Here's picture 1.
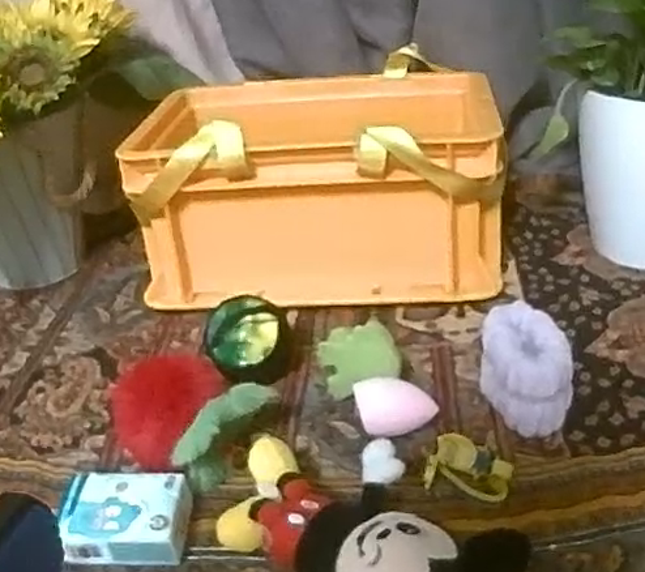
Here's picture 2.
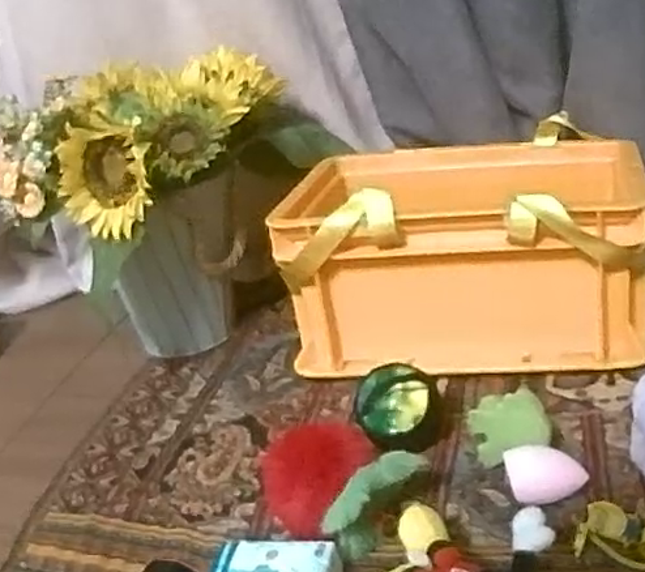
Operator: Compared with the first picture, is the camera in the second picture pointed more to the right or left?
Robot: left
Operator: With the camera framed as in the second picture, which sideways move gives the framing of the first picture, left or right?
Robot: right
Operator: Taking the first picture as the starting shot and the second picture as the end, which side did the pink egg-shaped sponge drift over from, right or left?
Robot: left
